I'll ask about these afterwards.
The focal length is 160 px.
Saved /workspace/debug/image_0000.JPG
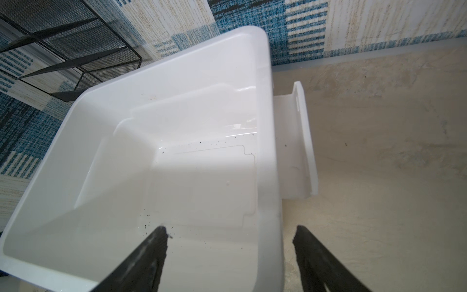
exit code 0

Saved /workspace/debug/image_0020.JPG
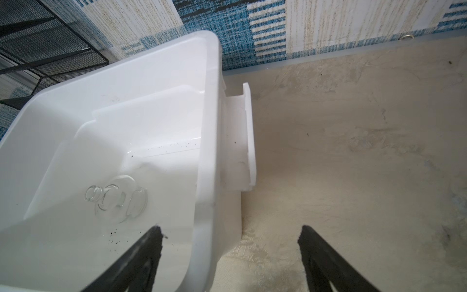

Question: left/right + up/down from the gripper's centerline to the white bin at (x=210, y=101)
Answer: Move the gripper 1.6 cm left and 5.5 cm up.

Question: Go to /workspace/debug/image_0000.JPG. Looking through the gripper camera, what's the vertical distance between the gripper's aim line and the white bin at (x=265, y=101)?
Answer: Go 5.7 cm up.

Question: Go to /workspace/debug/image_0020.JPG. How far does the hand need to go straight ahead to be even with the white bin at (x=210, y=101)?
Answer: 7.8 cm in the pointing direction.

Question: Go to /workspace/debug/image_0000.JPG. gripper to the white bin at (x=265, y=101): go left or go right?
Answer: It's right for the white bin at (x=265, y=101).

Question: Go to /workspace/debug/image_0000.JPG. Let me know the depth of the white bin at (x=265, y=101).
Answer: Estimated at 12.9 cm.

